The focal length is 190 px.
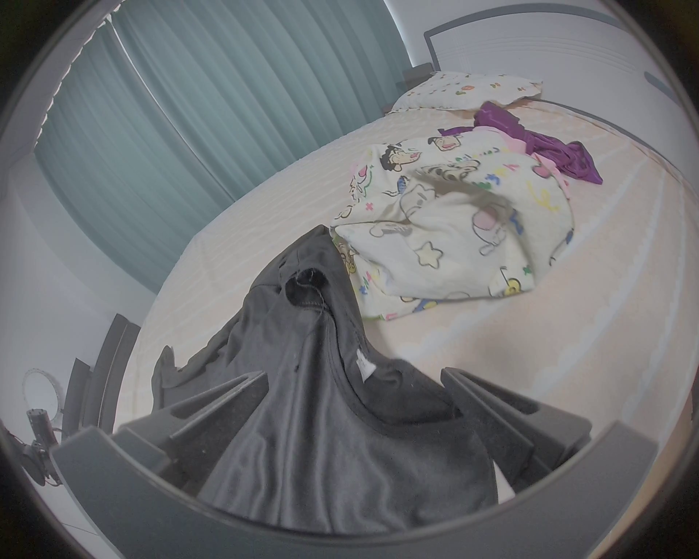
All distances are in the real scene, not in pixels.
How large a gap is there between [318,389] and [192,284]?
576 mm

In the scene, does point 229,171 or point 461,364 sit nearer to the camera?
point 461,364

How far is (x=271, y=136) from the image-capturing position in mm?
1074

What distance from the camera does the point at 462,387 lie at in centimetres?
6.9

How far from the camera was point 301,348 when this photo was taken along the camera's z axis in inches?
7.08

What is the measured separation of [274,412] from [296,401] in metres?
0.032

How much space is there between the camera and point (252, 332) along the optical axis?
22.0 cm

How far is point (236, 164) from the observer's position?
1.133m

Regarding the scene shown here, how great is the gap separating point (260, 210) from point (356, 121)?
1131mm

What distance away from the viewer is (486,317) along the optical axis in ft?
0.442

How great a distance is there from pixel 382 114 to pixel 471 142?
4.969 feet

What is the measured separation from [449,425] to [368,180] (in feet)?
0.793

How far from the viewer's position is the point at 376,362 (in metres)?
0.140

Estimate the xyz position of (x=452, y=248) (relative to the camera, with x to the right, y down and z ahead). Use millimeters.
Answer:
(75, -23, 126)

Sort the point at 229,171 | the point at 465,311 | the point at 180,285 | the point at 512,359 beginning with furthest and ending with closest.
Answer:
1. the point at 229,171
2. the point at 180,285
3. the point at 465,311
4. the point at 512,359

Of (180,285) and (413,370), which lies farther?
(180,285)

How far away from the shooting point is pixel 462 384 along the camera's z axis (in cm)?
7.0

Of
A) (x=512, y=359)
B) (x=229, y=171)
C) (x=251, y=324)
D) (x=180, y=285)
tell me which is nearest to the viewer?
(x=512, y=359)

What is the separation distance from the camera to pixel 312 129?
110.9 cm

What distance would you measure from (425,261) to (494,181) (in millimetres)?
76

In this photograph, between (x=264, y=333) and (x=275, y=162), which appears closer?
(x=264, y=333)

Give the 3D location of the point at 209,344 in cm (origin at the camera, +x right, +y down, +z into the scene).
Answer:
(-21.1, 9.9, 23.7)

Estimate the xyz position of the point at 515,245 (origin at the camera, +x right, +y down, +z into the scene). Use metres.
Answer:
(0.130, -0.027, 0.116)
